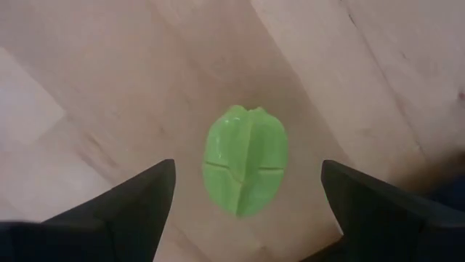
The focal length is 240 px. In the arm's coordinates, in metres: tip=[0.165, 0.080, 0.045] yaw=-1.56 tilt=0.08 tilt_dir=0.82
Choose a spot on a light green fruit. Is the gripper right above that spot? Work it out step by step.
Light green fruit: pixel (245, 160)
Spot straight below the gripper: (253, 152)
Gap right in the picture ~ -0.005 m
Gap up in the picture ~ -0.004 m
Picture right, in the arm's axes = (cos(yaw), sin(yaw)) = (cos(-1.56), sin(-1.56)) = (0.011, -1.000)
Picture up, in the arm's axes = (-sin(yaw), cos(yaw)) = (1.000, 0.011)
Move = gap right * picture right + gap up * picture up = -0.005 * (0.011, -1.000) + (-0.004) * (1.000, 0.011) = (-0.004, 0.005) m
Target = tip + move = (0.165, 0.080) + (-0.004, 0.005) = (0.161, 0.085) m
Length of the move = sqrt((-0.004)**2 + 0.005**2) = 0.006 m
Lined up (within 0.02 m)? 0.006 < 0.02, so yes
